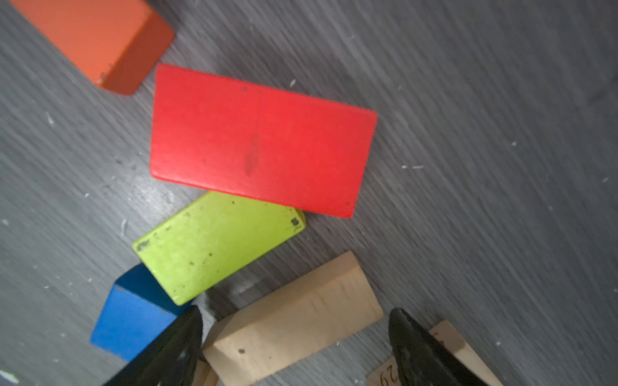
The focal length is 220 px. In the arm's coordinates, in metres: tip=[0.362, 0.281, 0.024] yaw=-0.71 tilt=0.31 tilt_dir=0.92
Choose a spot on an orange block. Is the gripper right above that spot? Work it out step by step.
Orange block: at (114, 36)
Spot straight below the gripper: (295, 317)
Gap right in the image ≈ -0.056 m
Gap up in the image ≈ 0.100 m
Image right, in the arm's axes = (cos(yaw), sin(yaw)) = (cos(-0.71), sin(-0.71)) = (0.758, -0.652)
Image up, in the arm's axes = (-sin(yaw), cos(yaw)) = (0.652, 0.758)
Move = gap right * image right + gap up * image up = -0.056 * (0.758, -0.652) + 0.100 * (0.652, 0.758) = (0.023, 0.112) m
Goal = tip + move = (0.362, 0.281) + (0.023, 0.112) = (0.385, 0.393) m
Length of the move = sqrt(0.023^2 + 0.112^2) = 0.114 m
Lined up (within 0.02 m)? 0.114 >= 0.02, so no
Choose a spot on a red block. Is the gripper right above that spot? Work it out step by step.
Red block: at (254, 141)
Spot straight below the gripper: (295, 317)
Gap right in the image ≈ -0.010 m
Gap up in the image ≈ 0.069 m
Image right, in the arm's axes = (cos(yaw), sin(yaw)) = (cos(-0.71), sin(-0.71)) = (0.758, -0.652)
Image up, in the arm's axes = (-sin(yaw), cos(yaw)) = (0.652, 0.758)
Move = gap right * image right + gap up * image up = -0.010 * (0.758, -0.652) + 0.069 * (0.652, 0.758) = (0.037, 0.059) m
Goal = tip + move = (0.362, 0.281) + (0.037, 0.059) = (0.399, 0.340) m
Length of the move = sqrt(0.037^2 + 0.059^2) = 0.070 m
Lined up (within 0.02 m)? 0.070 >= 0.02, so no
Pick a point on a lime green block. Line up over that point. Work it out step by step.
Lime green block: at (226, 229)
Spot straight below the gripper: (295, 317)
Gap right in the image ≈ -0.025 m
Gap up in the image ≈ 0.041 m
Image right, in the arm's axes = (cos(yaw), sin(yaw)) = (cos(-0.71), sin(-0.71)) = (0.758, -0.652)
Image up, in the arm's axes = (-sin(yaw), cos(yaw)) = (0.652, 0.758)
Move = gap right * image right + gap up * image up = -0.025 * (0.758, -0.652) + 0.041 * (0.652, 0.758) = (0.008, 0.047) m
Goal = tip + move = (0.362, 0.281) + (0.008, 0.047) = (0.370, 0.328) m
Length of the move = sqrt(0.008^2 + 0.047^2) = 0.048 m
Lined up already (within 0.02 m)? 0.048 >= 0.02, so no
